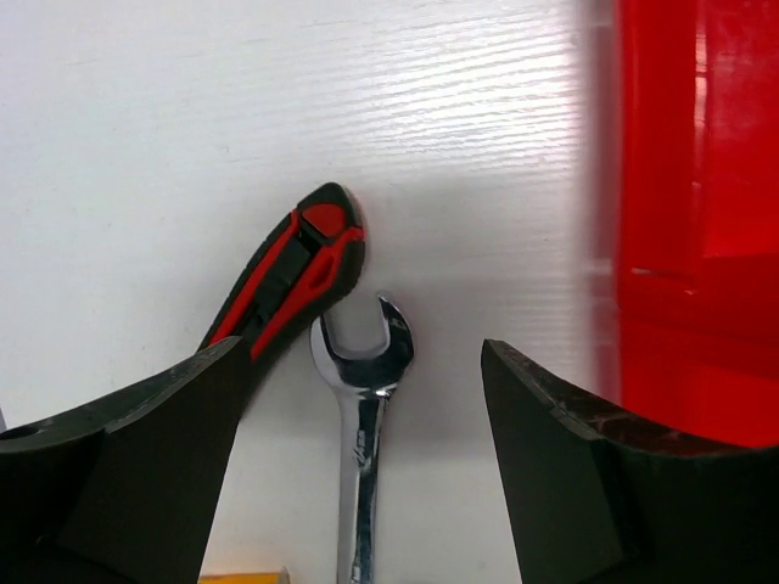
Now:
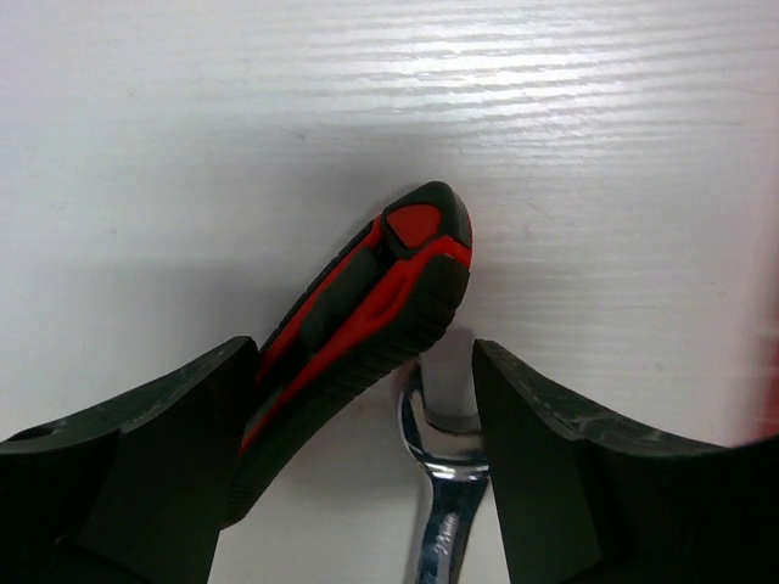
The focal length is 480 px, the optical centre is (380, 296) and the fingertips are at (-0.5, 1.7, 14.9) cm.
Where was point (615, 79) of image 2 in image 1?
[435, 88]
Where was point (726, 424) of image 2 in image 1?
[570, 347]
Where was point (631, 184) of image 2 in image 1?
[460, 161]
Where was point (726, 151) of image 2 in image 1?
[526, 132]
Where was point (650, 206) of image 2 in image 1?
[477, 176]
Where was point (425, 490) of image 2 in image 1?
[342, 411]
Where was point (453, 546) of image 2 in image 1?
[366, 455]
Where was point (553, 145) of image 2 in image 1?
[399, 138]
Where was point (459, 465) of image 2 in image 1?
[369, 385]
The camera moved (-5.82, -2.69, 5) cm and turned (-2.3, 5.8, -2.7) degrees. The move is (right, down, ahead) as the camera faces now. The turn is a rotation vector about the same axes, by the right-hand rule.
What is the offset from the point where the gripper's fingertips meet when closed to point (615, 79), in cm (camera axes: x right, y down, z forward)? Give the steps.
Match in image 1: (435, 88)
Lens distortion: small
Corrected for the turn = (435, 88) rotated by (2.3, -5.8, 2.7) degrees = (397, 68)
Disparity in x = 397 - 615 = -218 px
Pixels from centre = 397 - 380 = 17 px
Depth = (focal length * move right - pixels from centre * move ahead) / disparity = (480 * (-5.82) - 17 * 5) / (-218) = (-2793.6 - 85) / (-218) = -2878.6 / (-218) = 13.2 cm
Right of the camera: about 6.6 cm
Down from the camera: about -6.1 cm
Offset = (right, down, depth) - fingertips = (6.6, -6.1, 13.2) - (-0.5, 1.7, 14.9) = (7.1, -7.8, -1.7) cm
Between the fingers? no
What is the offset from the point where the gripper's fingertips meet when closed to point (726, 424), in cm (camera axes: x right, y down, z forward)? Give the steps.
Match in image 1: (570, 347)
Lens distortion: small
Corrected for the turn = (570, 347) rotated by (2.3, -5.8, 2.7) degrees = (513, 334)
Disparity in x = 513 - 726 = -213 px
Pixels from centre = 513 - 380 = 133 px
Depth = (focal length * move right - pixels from centre * move ahead) / disparity = (480 * (-5.82) - 133 * 5) / (-213) = (-2793.6 - 665) / (-213) = -3458.6 / (-213) = 16.2 cm
Right of the camera: about 11.9 cm
Down from the camera: about 4.4 cm
Offset = (right, down, depth) - fingertips = (11.9, 4.4, 16.2) - (-0.5, 1.7, 14.9) = (12.4, 2.7, 1.3) cm
Between the fingers? no
